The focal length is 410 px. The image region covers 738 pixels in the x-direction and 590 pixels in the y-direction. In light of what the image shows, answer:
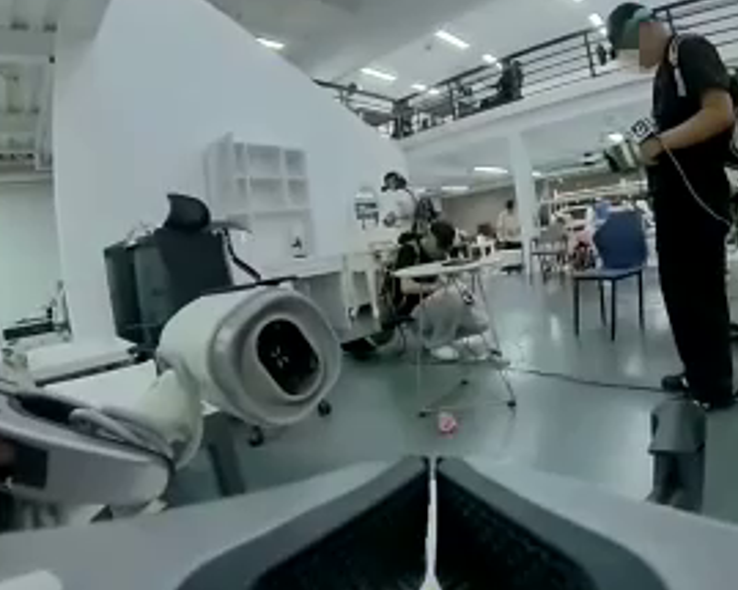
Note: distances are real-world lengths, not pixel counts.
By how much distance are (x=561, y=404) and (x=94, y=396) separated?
1652 mm

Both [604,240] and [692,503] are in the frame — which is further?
[604,240]

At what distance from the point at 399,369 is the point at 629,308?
1.807m

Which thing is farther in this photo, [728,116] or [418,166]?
[418,166]

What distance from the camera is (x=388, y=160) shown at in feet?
17.354

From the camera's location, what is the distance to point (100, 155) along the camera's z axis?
8.455 ft

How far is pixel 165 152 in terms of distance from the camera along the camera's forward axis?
3130mm

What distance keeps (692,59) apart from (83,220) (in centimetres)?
326.0

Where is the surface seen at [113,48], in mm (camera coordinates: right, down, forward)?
(-2021, -1809, 2669)

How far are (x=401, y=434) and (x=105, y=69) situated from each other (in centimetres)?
321.1

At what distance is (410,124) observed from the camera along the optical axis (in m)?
6.728

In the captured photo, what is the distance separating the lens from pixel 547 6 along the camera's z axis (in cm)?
516.2

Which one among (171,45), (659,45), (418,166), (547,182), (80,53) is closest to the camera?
(659,45)

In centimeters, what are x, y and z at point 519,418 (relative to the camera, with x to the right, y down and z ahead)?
(59.0, 50.6, 156.1)

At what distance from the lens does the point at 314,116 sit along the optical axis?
14.075ft

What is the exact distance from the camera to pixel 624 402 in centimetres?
146.6

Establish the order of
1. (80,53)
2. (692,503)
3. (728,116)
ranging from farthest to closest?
1. (80,53)
2. (728,116)
3. (692,503)

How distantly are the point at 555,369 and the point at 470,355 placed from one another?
57.5 centimetres

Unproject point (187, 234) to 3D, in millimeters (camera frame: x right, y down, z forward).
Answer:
(-902, -285, 2003)

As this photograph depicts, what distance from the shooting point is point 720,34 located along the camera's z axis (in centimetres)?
334.1

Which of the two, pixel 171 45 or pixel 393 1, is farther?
pixel 393 1

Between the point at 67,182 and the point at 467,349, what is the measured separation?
273.0cm

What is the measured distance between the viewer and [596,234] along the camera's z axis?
2.524 m
